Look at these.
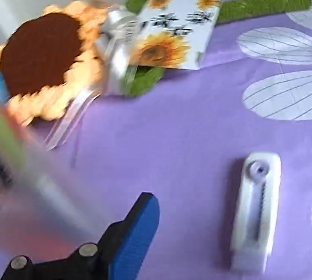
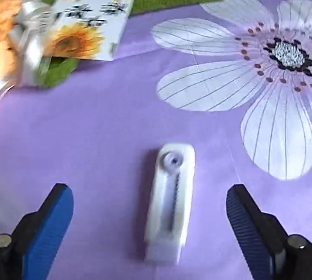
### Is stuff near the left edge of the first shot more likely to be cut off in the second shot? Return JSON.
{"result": "yes"}

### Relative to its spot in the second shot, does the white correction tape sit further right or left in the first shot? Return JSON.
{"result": "right"}

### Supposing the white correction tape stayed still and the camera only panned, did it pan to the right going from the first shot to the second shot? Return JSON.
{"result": "yes"}

